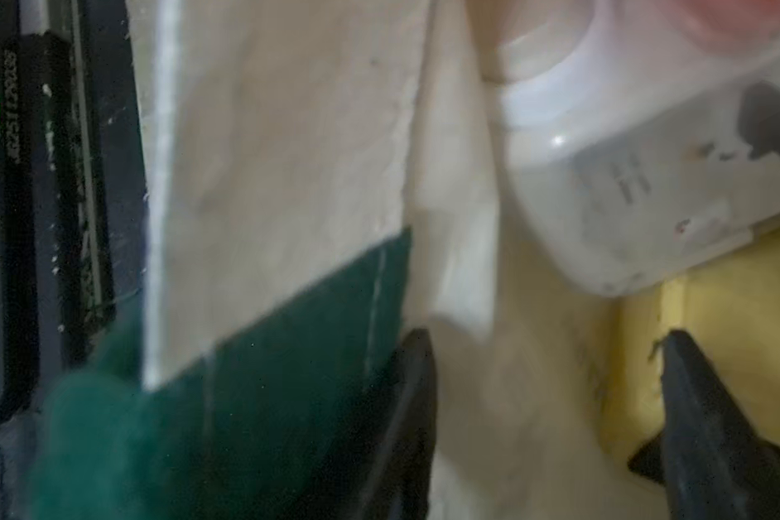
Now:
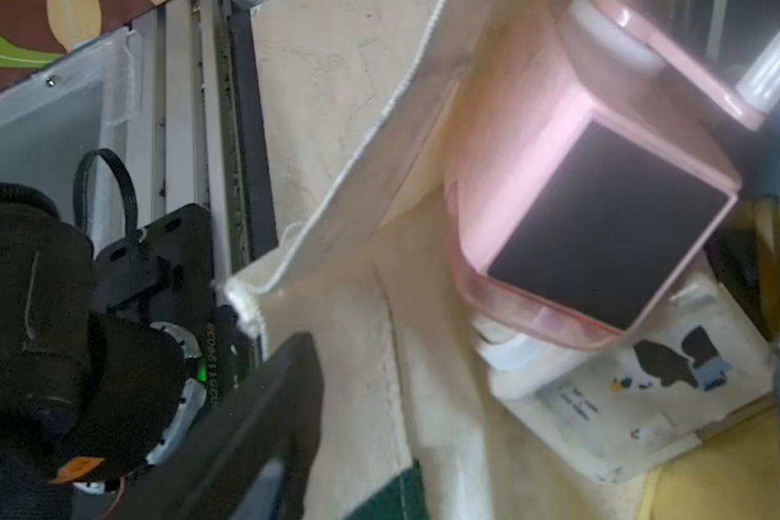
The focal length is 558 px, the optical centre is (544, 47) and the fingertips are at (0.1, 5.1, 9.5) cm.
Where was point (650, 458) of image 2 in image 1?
[684, 260]
